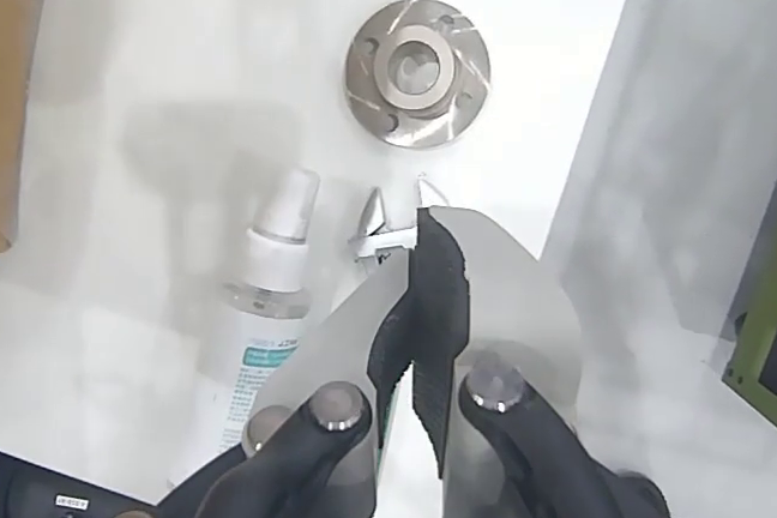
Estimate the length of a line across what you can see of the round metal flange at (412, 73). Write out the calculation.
Actual span ≈ 5.6 cm
Opposite edges: (345, 73), (489, 73)
Span in pixels = 489 − 345 = 144 px
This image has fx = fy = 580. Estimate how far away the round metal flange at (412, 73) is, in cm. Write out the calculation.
Depth = focal length × actual span ÷ span in pixels = 580 × 5.6 ÷ 144 = 22.6 cm
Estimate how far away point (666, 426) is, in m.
0.854
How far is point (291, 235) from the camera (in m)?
0.240
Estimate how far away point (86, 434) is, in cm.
27.4
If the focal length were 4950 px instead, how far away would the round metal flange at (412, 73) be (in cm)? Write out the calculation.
Depth = focal length × actual span ÷ span in pixels = 4950 × 5.6 ÷ 144 = 192.5 cm
